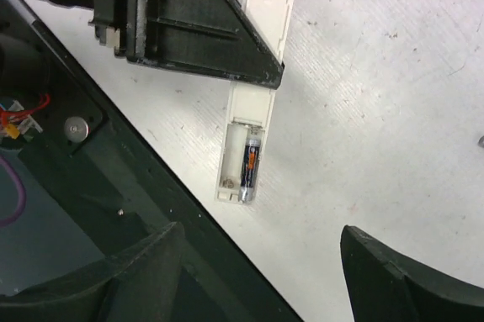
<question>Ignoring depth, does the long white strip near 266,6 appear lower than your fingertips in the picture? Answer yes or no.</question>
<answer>no</answer>
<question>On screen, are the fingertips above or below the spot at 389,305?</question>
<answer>above</answer>
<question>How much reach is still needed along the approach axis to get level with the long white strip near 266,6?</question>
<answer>118 mm</answer>
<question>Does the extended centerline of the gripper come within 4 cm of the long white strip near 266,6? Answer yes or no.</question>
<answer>no</answer>
